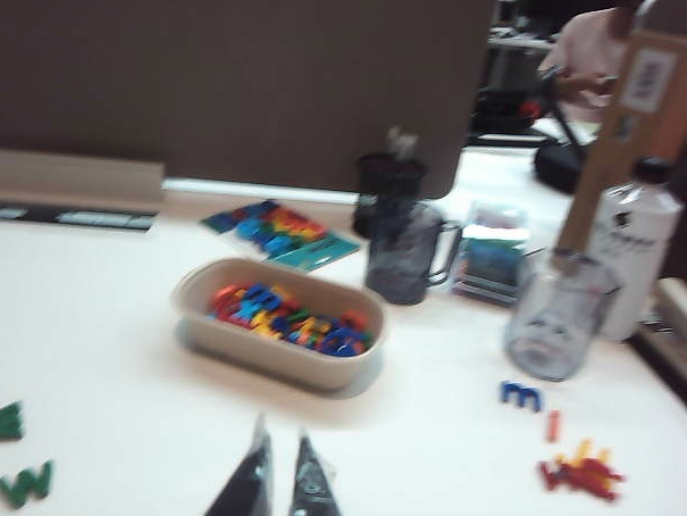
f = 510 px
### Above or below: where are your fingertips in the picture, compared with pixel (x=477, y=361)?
Below.

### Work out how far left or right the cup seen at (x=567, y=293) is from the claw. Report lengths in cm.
20 centimeters right.

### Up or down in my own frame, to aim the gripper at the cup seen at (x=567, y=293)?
Down.

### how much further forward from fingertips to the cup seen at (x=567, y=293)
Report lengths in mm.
290 millimeters.

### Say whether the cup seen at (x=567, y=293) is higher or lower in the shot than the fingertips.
Higher.

